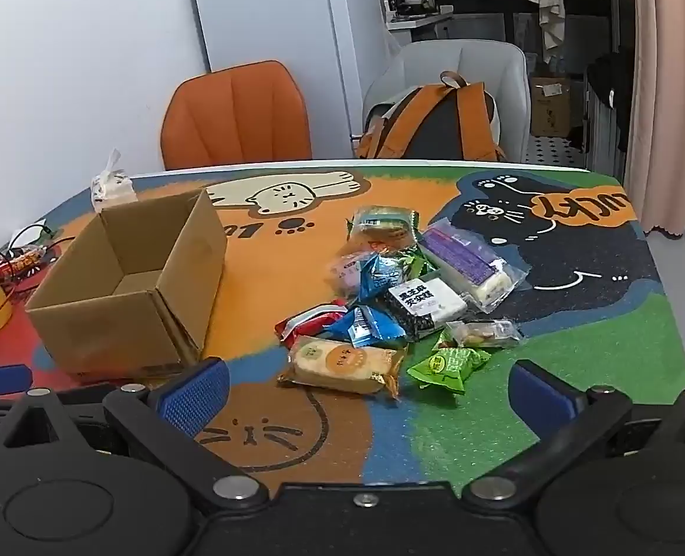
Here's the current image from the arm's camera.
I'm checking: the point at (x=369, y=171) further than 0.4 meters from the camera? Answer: yes
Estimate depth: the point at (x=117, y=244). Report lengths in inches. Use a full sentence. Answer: The camera sees the point at (x=117, y=244) at a depth of 20.1 inches.
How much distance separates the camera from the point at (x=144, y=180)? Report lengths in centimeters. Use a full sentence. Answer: The point at (x=144, y=180) lies at roughly 92.3 centimeters from the camera.
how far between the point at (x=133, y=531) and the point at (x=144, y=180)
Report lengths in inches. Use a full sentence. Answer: The estimated distance from the point at (x=144, y=180) to the point at (x=133, y=531) is 39.8 inches.
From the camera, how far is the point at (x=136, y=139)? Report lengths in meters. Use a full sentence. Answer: In this image, the depth of the point at (x=136, y=139) is roughly 1.163 meters.
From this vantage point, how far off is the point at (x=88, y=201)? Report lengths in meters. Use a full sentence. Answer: Along the camera's viewing axis, the point at (x=88, y=201) is 0.900 meters out.
